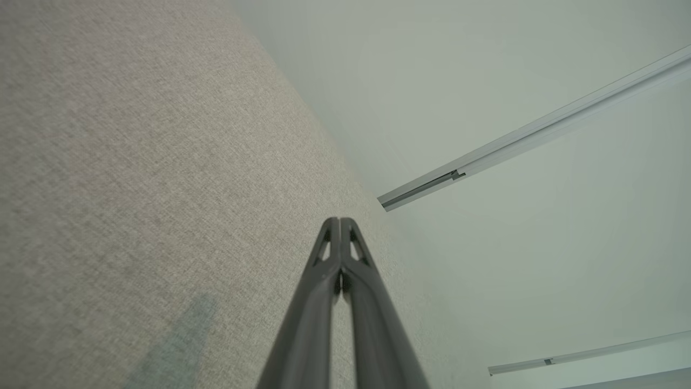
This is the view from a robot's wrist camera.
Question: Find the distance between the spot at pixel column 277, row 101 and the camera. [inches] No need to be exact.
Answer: 12

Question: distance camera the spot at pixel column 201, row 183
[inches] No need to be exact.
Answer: 7

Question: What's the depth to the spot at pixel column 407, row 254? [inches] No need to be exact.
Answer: 16

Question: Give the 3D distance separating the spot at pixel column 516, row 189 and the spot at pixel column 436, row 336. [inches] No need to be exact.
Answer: 22

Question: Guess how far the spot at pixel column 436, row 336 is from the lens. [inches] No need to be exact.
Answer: 14

